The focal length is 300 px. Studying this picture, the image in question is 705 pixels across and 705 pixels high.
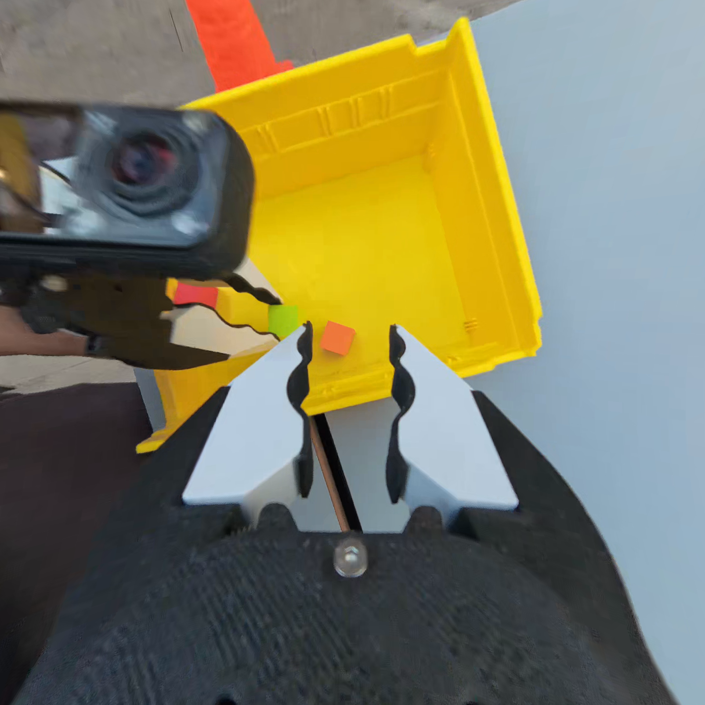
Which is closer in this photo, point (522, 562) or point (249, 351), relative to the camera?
point (522, 562)

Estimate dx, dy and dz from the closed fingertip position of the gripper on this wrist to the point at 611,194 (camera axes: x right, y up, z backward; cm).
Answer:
(23.9, 13.1, -12.0)

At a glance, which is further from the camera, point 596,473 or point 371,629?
point 596,473

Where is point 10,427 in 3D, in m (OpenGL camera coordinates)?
(-0.307, -0.068, -0.266)

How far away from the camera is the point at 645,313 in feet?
0.89

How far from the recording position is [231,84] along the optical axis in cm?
91.5

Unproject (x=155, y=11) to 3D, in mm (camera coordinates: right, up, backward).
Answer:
(-750, 1295, -1124)

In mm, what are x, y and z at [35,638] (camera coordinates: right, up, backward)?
(-215, -194, -201)

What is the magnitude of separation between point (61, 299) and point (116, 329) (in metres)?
0.02

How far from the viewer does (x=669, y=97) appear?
26.7 centimetres

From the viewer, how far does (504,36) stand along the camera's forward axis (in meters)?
0.28

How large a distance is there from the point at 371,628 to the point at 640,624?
0.41 m

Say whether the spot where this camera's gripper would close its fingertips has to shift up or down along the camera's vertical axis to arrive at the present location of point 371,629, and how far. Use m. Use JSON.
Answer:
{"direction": "down", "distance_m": 0.054}

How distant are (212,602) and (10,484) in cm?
32.1

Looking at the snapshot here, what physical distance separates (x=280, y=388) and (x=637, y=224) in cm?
35.9

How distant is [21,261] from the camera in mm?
81

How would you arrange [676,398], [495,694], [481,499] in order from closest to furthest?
[495,694] < [481,499] < [676,398]

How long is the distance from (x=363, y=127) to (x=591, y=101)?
0.725 ft

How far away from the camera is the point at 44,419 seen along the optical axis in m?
0.29

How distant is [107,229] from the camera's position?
0.231 ft

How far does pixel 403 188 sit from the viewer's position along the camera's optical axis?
0.28 metres

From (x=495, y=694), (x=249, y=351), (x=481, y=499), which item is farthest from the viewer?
(x=249, y=351)

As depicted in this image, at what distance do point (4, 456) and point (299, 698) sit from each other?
0.35 m

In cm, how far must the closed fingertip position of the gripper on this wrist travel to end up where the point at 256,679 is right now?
12.8

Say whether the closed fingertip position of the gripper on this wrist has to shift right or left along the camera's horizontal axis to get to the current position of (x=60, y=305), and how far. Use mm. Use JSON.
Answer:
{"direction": "left", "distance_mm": 109}

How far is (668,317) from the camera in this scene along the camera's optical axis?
0.885ft

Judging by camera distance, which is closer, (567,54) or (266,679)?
(266,679)
